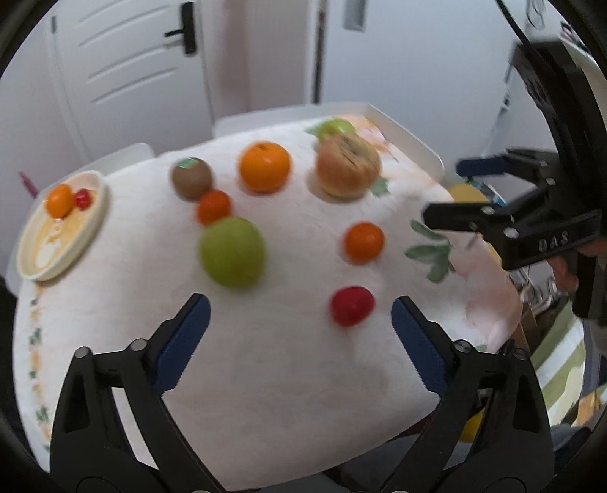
The camera depth at the red fruit @ 351,305 is 154 mm.
In this image, the depth of the surface at 436,190 is roughly 268 mm.
The depth of the surface at 243,35 is 735 mm.
The camera depth at the kiwi @ 192,178 is 228 mm.
